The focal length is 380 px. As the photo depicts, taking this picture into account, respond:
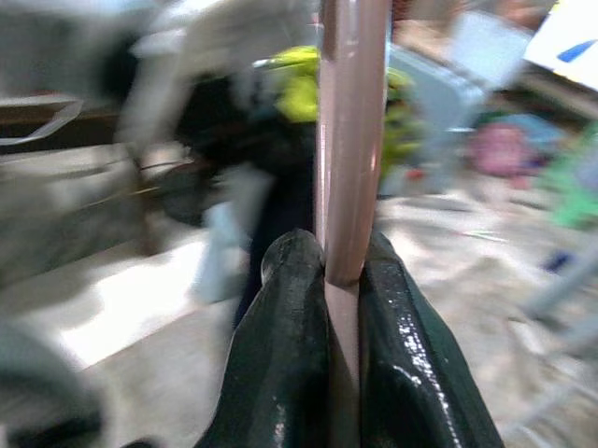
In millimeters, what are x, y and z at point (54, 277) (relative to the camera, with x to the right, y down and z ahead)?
(-606, 138, 921)

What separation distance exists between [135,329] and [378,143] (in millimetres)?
956

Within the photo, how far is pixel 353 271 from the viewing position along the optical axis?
0.072 meters

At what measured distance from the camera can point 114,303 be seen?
914 mm

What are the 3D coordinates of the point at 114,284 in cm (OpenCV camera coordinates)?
(-47.0, 15.8, 94.5)

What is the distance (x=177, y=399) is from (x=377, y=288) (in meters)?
0.883

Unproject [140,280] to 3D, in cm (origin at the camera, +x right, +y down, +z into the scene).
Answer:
(-41.4, 15.3, 96.9)

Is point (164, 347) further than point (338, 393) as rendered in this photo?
Yes

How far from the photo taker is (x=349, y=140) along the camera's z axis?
6.5 cm

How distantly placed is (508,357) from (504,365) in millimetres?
38

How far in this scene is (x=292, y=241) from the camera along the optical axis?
84 mm

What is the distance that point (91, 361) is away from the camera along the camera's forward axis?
82.6 cm

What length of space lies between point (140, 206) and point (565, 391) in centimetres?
119.9

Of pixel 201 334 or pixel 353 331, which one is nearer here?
pixel 353 331

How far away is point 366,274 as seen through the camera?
0.073m

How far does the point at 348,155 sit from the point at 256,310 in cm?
3.3

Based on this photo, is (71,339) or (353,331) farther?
(71,339)

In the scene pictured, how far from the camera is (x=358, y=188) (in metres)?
0.066

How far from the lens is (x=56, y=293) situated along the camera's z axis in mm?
895

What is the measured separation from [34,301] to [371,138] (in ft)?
3.432

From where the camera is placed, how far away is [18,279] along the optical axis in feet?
2.946
